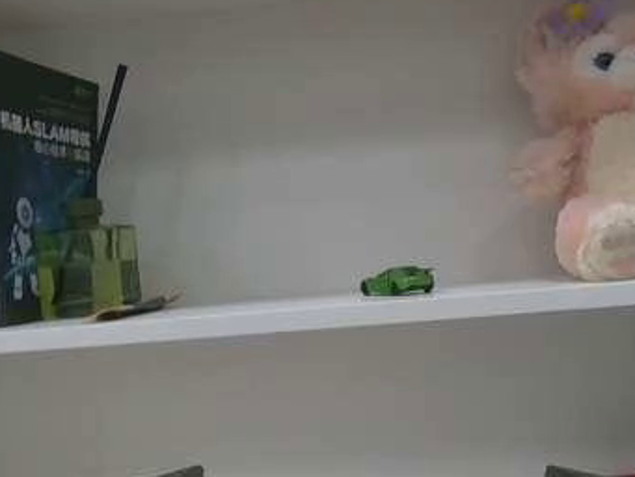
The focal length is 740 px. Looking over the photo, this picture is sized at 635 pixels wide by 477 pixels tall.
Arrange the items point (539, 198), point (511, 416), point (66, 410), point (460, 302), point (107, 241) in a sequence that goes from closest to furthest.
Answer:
point (460, 302)
point (539, 198)
point (107, 241)
point (511, 416)
point (66, 410)

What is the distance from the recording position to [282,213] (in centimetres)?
83.8

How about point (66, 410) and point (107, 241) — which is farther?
point (66, 410)

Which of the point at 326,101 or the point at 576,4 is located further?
the point at 326,101

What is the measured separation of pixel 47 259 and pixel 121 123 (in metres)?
0.199

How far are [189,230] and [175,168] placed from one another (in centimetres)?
7.1

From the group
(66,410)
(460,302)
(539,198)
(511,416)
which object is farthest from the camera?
(66,410)

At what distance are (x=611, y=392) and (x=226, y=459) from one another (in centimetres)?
44.6

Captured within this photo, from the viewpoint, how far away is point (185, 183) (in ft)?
2.795

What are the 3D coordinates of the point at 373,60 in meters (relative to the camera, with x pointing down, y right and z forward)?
(-0.193, 0.062, 0.827)

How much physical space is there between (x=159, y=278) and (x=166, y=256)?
2.7 cm

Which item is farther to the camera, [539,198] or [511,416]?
[511,416]

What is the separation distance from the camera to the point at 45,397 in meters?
0.870

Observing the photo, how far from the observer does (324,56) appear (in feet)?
2.733

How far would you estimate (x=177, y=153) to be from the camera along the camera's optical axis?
853mm

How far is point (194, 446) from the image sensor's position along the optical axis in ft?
2.778

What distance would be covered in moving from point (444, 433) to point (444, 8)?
1.537ft

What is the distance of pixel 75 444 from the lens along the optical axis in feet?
2.837

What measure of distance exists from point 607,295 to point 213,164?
464mm

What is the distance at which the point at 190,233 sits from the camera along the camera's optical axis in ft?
2.790

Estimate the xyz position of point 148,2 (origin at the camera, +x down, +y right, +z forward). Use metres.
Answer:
(-0.248, -0.180, 0.811)

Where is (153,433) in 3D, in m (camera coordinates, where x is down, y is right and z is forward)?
(0.231, -0.194, 0.853)

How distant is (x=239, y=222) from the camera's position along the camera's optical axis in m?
0.843
